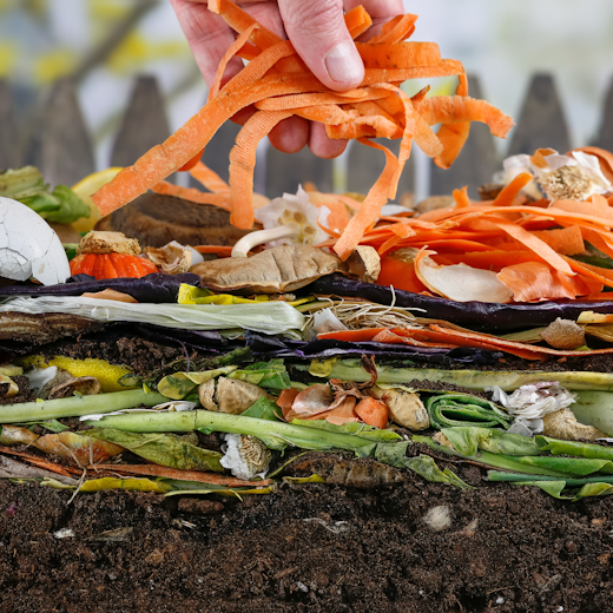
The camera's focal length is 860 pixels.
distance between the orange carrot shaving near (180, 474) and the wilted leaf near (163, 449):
1.2 centimeters
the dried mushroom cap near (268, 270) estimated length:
6.5 centimeters
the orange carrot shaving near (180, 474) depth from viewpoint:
34.8 centimeters
